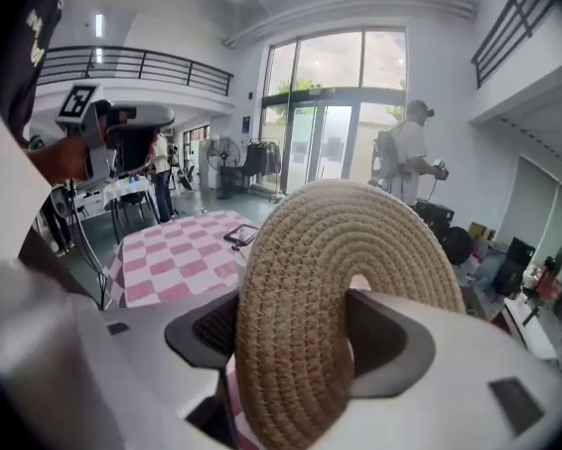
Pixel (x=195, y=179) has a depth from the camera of 5.2 m.
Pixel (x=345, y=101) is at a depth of 2.3 m.
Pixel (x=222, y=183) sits 4.0 m from the camera.
